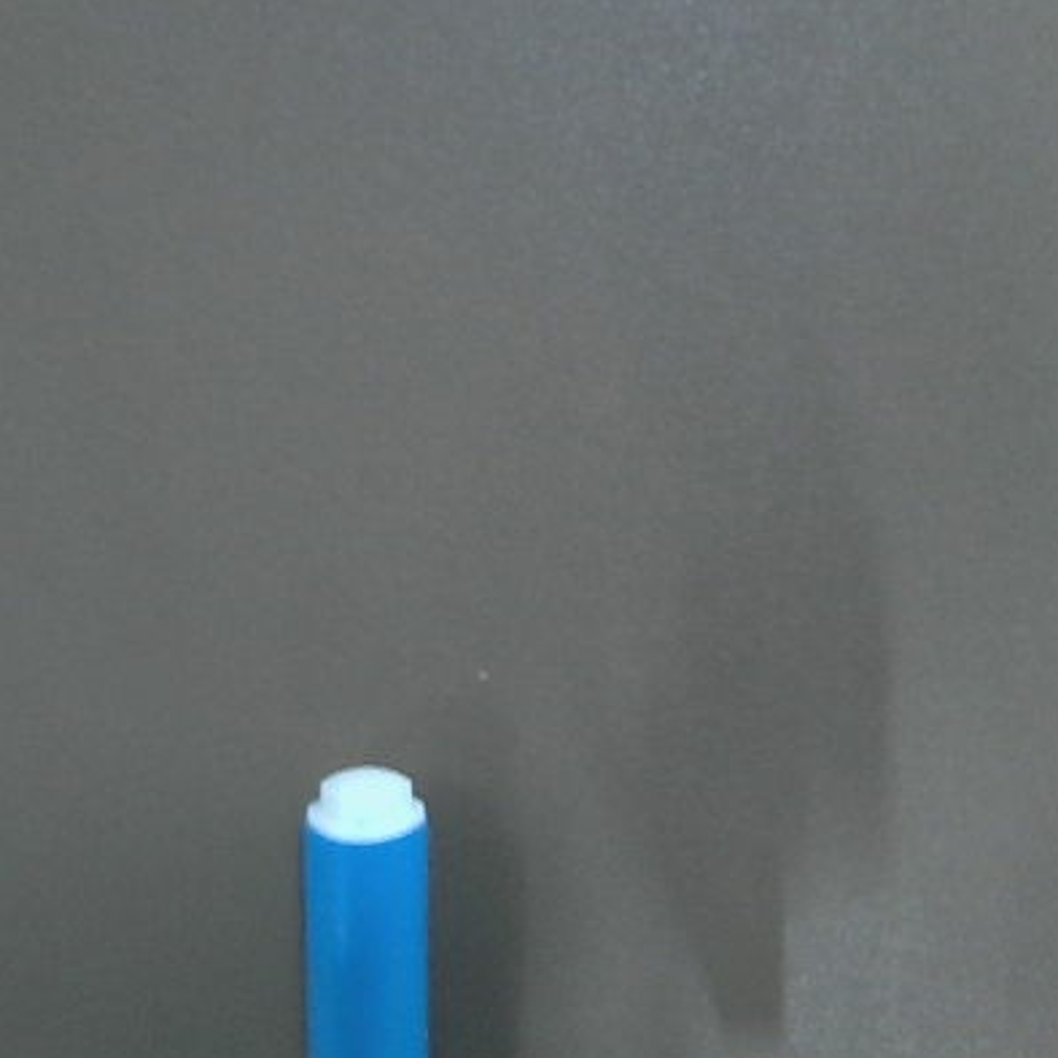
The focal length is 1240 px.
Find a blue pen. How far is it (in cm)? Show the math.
Position in the image: (364, 833)
Opposite edges: (308, 940), (426, 940)
Span in pixels = 426 − 308 = 118 px
Real span ≈ 1.4 cm
Depth = focal length × real span ÷ span in pixels = 1240 × 1.4 ÷ 118 = 14.7 cm
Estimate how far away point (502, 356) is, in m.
0.161
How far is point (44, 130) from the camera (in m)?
0.162
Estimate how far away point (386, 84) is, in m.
0.160
